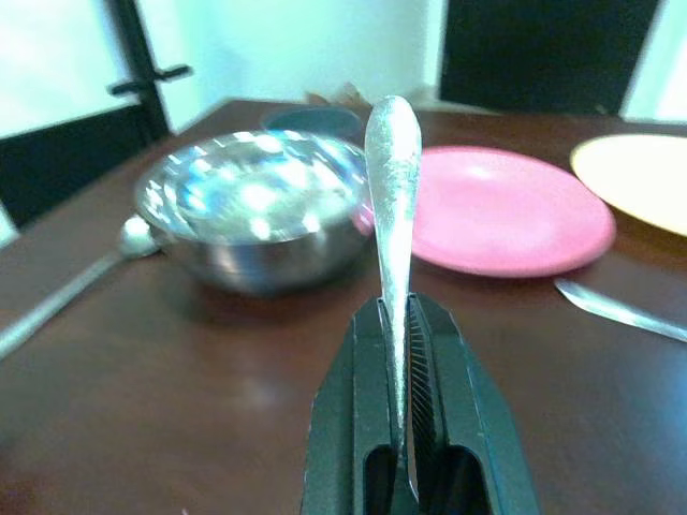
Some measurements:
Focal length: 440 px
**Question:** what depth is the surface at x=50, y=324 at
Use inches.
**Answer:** 10.8 in.

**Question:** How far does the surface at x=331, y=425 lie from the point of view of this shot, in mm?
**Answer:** I'd estimate 70 mm.

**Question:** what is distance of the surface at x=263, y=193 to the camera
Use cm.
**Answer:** 32.6 cm or so.

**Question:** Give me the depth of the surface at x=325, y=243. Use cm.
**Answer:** The camera is 24.7 cm from the surface at x=325, y=243.

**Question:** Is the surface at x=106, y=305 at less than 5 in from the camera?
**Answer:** No

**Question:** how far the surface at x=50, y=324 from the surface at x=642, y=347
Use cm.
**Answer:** About 35.8 cm, straight-line.

